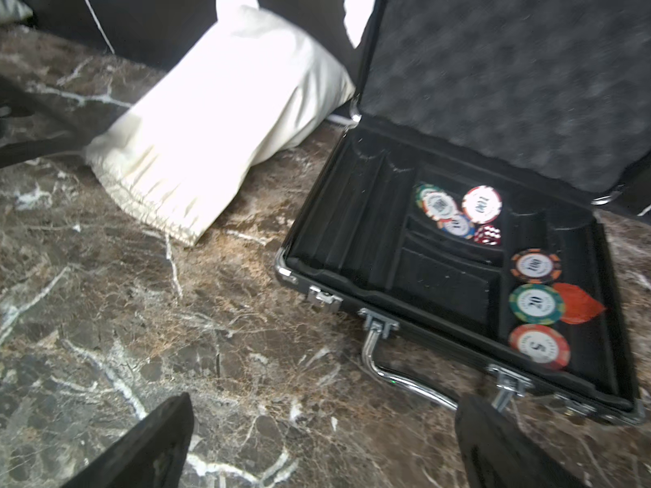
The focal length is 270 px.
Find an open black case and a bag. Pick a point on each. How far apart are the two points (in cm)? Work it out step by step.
Open black case: at (525, 85), depth ≈ 26.5 cm
Bag: at (221, 126), depth ≈ 27.6 cm
Offset in the image plane ≈ 30.0 cm
Depth offset = 27.6 - 26.5 = 1.1 cm
Total distance = sqrt(offset in the image plane^2 + depth offset^2) = sqrt(30.0^2 + 1.1^2) = 30.0 cm
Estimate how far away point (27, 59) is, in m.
0.38
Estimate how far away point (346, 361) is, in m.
0.23
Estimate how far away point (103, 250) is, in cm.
25.6
